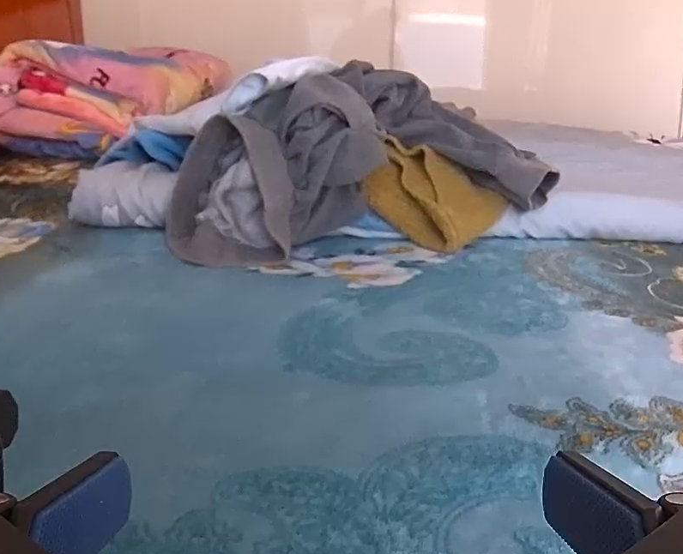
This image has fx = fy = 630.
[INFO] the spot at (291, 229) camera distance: 24.6 in
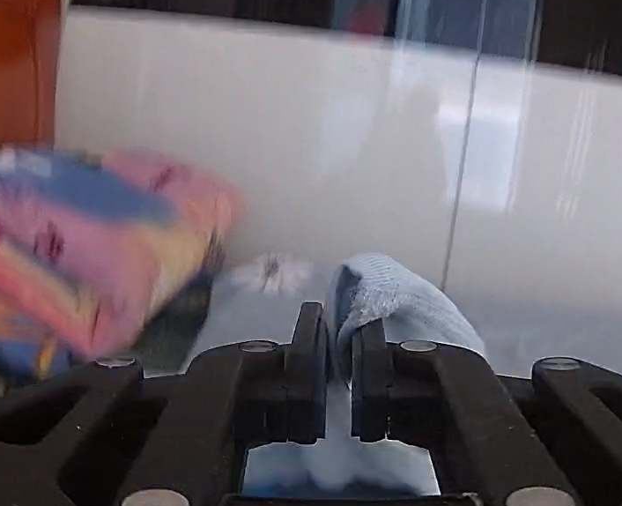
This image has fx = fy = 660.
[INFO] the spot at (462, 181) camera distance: 62.2 in
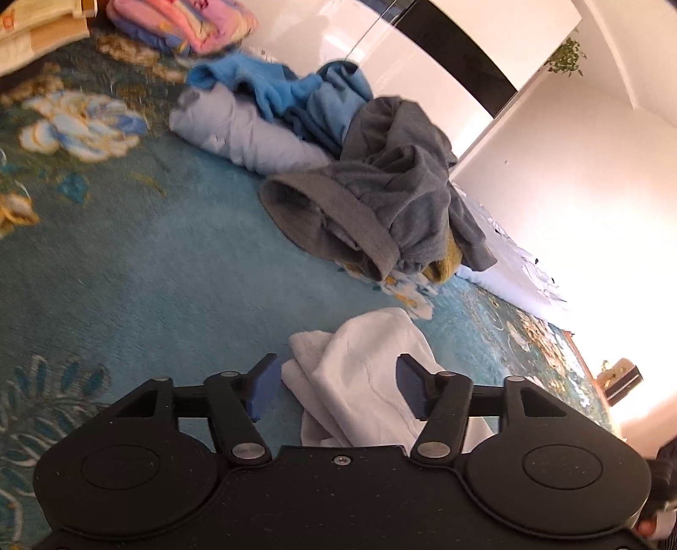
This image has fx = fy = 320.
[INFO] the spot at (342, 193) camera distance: 13.9 in
